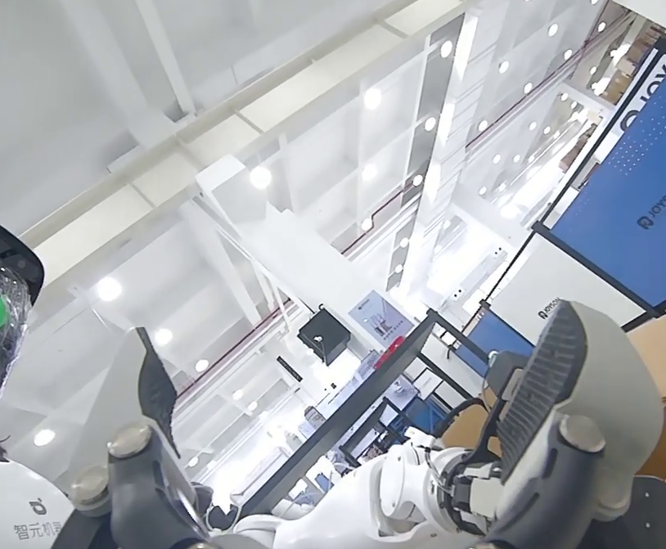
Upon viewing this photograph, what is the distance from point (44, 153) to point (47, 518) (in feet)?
13.242

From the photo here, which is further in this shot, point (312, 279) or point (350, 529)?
point (312, 279)

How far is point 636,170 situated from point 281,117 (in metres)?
3.150

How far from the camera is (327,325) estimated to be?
414.3cm

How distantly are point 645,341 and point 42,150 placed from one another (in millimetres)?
4330

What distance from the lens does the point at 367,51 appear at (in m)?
4.355

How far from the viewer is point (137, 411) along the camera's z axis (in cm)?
9.1

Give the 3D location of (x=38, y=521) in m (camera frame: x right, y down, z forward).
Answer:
(-0.281, 0.235, 0.372)

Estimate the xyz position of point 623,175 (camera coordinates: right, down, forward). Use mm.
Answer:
(1733, -585, 2274)

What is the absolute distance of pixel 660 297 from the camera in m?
2.580

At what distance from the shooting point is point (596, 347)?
79mm

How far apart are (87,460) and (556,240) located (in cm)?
336.3

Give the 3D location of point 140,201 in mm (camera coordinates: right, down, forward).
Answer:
(-1836, -643, 3840)

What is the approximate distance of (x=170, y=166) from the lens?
13.019 feet

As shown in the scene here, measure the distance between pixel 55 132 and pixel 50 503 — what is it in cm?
397.6

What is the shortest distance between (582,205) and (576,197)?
0.070 meters

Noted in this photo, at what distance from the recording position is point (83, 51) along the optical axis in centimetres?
323.3

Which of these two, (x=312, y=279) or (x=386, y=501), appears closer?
(x=386, y=501)

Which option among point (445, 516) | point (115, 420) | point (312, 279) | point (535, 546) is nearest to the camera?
point (535, 546)

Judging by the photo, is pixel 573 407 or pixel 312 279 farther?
pixel 312 279

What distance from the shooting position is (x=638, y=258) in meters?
2.524

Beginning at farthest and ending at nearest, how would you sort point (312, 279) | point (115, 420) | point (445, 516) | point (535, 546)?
point (312, 279) → point (445, 516) → point (115, 420) → point (535, 546)

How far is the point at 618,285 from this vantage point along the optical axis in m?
2.752
